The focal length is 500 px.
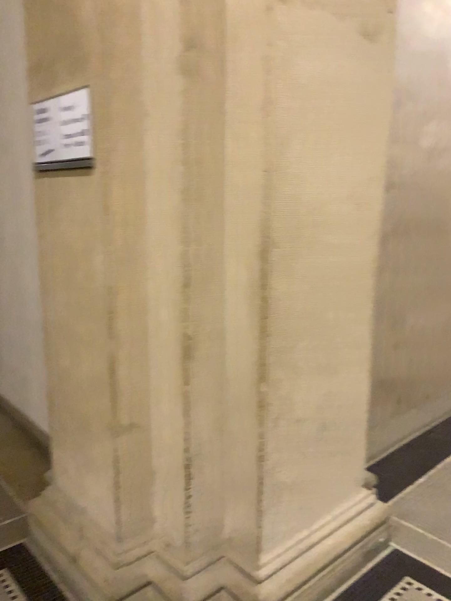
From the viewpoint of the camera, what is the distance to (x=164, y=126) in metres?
1.52

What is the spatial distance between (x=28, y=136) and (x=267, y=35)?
1752 millimetres

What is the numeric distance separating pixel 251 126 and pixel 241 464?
111 cm

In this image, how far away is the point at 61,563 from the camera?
1.98 metres

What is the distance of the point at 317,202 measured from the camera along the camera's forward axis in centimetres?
168

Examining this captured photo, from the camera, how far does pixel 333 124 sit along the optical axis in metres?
1.68

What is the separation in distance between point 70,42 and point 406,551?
2.34 meters

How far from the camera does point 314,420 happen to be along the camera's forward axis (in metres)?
1.87

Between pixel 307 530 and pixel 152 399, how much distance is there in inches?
31.5

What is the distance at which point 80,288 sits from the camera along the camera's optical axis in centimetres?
173

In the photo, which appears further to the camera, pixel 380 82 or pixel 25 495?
pixel 25 495

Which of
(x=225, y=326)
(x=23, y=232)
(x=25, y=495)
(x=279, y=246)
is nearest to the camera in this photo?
(x=279, y=246)

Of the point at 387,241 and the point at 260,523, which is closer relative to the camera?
the point at 260,523

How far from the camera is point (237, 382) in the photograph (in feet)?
5.52

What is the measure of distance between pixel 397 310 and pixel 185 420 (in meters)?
1.67

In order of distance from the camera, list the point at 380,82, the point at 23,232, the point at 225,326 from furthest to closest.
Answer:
1. the point at 23,232
2. the point at 380,82
3. the point at 225,326

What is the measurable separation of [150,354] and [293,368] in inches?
19.7

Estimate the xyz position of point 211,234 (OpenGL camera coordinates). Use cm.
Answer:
(-5, 21, -162)

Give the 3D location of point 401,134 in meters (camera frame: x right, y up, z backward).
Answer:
(0.91, 0.86, -2.61)

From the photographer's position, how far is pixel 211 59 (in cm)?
151

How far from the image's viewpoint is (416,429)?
3.22m

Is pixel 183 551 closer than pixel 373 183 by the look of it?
Yes

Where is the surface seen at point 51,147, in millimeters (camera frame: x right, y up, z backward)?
(-610, 527, -1746)
